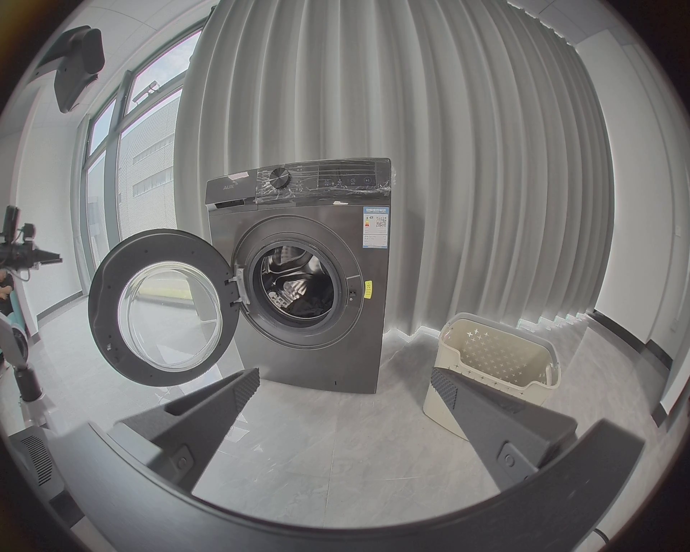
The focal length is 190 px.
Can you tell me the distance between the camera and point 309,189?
1.502ft

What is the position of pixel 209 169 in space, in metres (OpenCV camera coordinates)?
(-0.773, -0.611, 0.829)

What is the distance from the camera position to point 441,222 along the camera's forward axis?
907mm

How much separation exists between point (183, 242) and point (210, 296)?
177 mm

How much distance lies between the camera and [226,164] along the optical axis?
2.621 feet

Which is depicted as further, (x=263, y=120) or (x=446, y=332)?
(x=263, y=120)

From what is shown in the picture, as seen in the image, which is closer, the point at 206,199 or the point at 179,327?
the point at 206,199

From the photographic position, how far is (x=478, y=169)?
752 mm

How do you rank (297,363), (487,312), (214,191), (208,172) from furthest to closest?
1. (487,312)
2. (208,172)
3. (297,363)
4. (214,191)

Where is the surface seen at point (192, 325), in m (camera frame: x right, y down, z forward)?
(-1.129, 0.366, 1.117)

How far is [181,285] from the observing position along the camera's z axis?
142.0cm

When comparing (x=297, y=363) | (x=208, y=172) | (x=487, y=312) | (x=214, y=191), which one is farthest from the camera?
(x=487, y=312)

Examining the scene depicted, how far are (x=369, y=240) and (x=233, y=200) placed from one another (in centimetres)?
42.5

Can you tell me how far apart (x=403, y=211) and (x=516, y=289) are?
0.902 meters

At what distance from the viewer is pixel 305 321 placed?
66.5 cm

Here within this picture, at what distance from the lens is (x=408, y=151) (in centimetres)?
79.6

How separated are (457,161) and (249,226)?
986mm

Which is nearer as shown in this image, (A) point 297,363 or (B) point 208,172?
(A) point 297,363

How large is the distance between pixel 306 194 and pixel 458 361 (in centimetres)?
61.6

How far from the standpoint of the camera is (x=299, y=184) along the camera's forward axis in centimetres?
45.9

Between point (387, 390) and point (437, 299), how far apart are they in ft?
1.955

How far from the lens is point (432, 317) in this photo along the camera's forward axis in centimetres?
107.3

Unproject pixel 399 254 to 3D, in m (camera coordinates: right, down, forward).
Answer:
(0.287, -0.114, 0.970)
